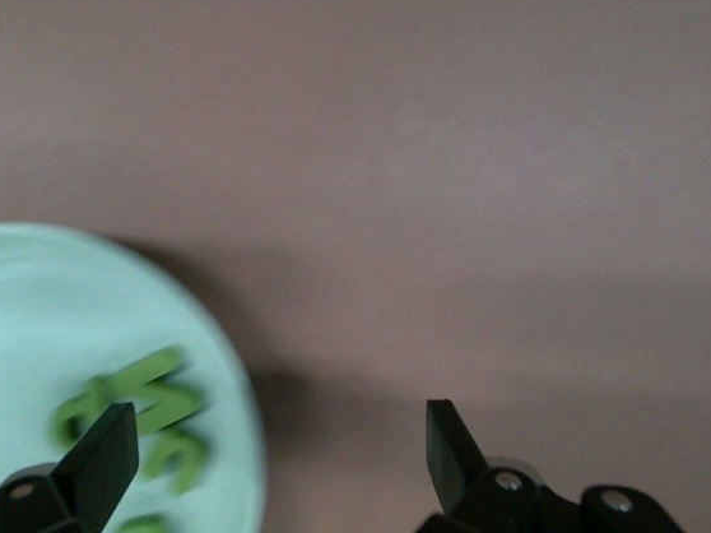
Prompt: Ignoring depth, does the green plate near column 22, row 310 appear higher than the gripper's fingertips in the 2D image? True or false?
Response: True.

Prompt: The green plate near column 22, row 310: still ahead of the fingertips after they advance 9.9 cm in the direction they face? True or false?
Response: False

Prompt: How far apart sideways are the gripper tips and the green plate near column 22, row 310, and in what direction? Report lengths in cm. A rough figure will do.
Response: Something like 12 cm left.

